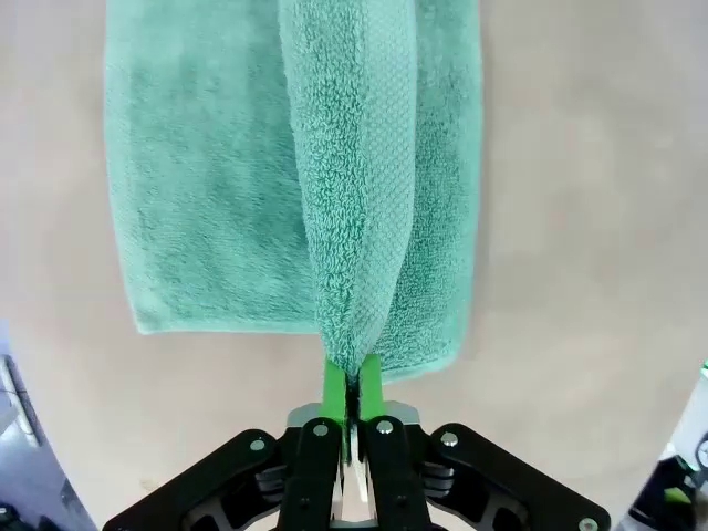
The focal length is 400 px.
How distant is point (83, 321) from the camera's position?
0.733 feet

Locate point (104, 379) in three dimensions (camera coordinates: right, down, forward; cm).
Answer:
(-17.5, 7.5, 23.9)

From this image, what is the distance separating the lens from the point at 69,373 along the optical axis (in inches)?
9.33

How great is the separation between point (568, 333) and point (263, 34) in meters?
0.254

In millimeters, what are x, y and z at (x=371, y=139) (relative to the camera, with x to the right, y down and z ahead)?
(6, -43, 125)

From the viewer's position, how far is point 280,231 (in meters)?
0.205

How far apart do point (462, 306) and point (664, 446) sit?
309 mm

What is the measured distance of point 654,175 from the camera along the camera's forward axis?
0.667ft

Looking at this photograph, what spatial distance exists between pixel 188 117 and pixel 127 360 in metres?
0.160

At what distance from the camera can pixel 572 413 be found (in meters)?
0.263

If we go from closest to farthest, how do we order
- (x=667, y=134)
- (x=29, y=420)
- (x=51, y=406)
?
(x=667, y=134) < (x=51, y=406) < (x=29, y=420)

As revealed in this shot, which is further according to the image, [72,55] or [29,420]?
[29,420]

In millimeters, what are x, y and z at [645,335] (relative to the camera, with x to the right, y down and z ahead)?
(221, 47, 244)

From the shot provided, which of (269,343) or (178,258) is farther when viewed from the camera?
(269,343)

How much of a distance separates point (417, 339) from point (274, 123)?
13.8 cm

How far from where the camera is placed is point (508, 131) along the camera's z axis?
195mm

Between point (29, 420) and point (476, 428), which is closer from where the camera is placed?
point (476, 428)

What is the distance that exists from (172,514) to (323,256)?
92 mm

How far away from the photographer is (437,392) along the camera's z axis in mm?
248

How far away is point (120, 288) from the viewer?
0.710 feet

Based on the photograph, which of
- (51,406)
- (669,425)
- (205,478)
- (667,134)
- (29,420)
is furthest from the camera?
(29,420)

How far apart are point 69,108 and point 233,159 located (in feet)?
0.370

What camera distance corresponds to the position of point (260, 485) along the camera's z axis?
0.094m
